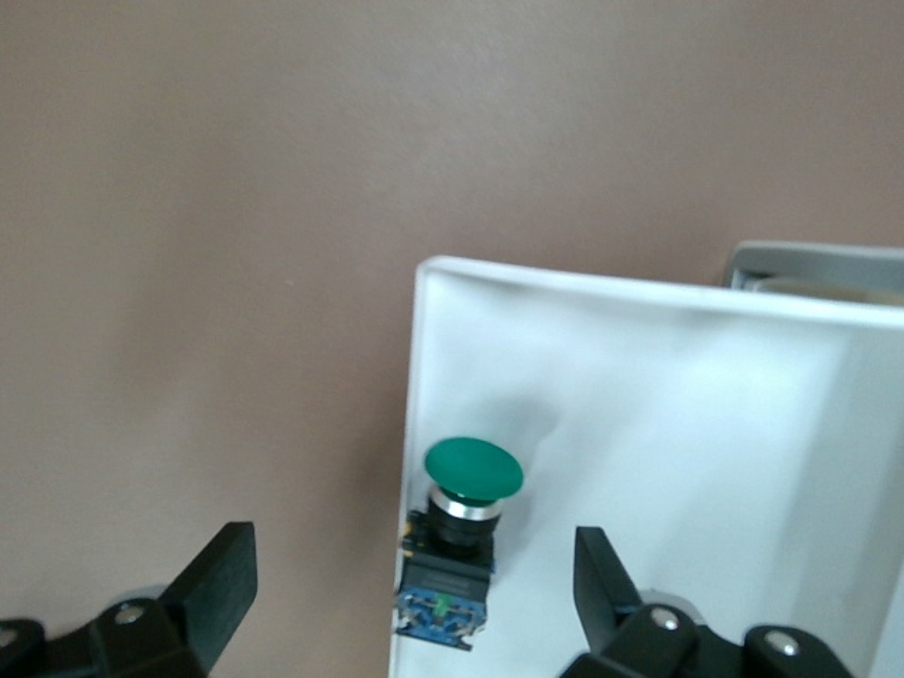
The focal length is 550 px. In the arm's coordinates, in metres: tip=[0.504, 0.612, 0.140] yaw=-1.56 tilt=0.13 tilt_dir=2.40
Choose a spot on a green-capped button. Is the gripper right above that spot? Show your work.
Green-capped button: at (469, 466)
Spot straight below the gripper: (434, 479)
Gap right in the picture ≈ 0.012 m
Gap up in the picture ≈ 0.003 m
Picture right, in the arm's axes = (cos(yaw), sin(yaw)) = (cos(-1.56), sin(-1.56)) = (0.011, -1.000)
Picture up, in the arm's axes = (-sin(yaw), cos(yaw)) = (1.000, 0.011)
Move = gap right * picture right + gap up * picture up = 0.012 * (0.011, -1.000) + 0.003 * (1.000, 0.011) = (0.003, -0.012) m
Target = tip + move = (0.504, 0.612) + (0.003, -0.012) = (0.507, 0.600) m
Distance to move = sqrt(0.003^2 + (-0.012)^2) = 0.012 m
Lined up (within 0.02 m)? 0.012 < 0.02, so yes
